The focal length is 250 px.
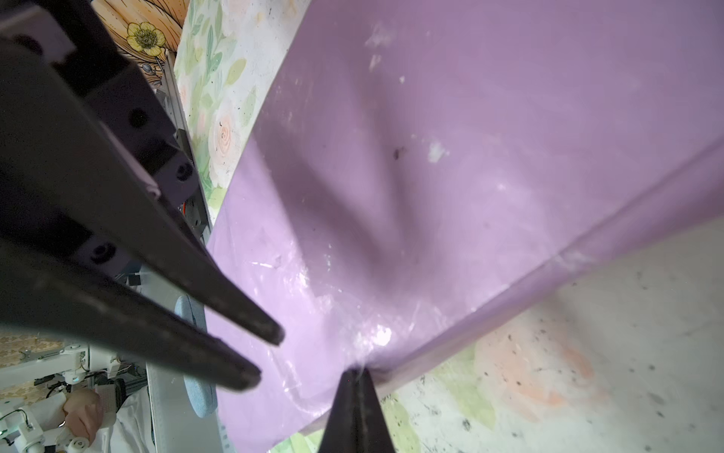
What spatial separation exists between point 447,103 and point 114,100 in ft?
0.348

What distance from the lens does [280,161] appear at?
4.79 inches

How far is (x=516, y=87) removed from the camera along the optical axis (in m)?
0.058

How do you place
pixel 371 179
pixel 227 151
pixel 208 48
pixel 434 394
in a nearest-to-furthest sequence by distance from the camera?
1. pixel 371 179
2. pixel 434 394
3. pixel 227 151
4. pixel 208 48

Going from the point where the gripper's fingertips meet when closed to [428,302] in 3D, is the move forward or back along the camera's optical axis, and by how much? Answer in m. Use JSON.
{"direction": "back", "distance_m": 0.021}

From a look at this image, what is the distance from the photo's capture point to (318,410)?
0.104m

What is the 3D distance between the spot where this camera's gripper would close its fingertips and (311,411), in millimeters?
27

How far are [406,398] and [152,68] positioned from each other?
74.3cm

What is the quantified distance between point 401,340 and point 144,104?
4.61 inches

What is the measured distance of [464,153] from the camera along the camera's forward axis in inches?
2.60

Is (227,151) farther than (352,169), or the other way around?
(227,151)

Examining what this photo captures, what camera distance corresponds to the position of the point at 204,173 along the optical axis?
1.301 ft

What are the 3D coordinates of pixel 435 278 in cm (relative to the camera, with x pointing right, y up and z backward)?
(2.3, -1.0, -7.2)

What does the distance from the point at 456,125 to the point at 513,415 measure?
13.5 centimetres

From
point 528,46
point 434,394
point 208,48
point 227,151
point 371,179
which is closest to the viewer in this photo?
point 528,46

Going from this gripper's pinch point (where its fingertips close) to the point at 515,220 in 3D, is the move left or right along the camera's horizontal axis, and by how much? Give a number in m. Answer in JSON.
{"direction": "right", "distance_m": 0.038}

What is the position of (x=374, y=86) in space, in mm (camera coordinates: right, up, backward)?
(6, 48, -85)

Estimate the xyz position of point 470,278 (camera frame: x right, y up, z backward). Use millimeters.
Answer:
(30, -9, -65)

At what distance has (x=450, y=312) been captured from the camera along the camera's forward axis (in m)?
0.069

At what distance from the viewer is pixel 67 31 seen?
72 mm

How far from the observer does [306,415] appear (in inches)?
4.25

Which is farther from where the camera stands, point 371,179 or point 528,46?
point 371,179

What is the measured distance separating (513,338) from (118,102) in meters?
0.186

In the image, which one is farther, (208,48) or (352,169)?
(208,48)

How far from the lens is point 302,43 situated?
10.9cm

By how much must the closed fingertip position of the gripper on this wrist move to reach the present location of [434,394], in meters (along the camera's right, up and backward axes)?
(0.049, -0.036, -0.058)

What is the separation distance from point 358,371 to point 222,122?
0.377 meters
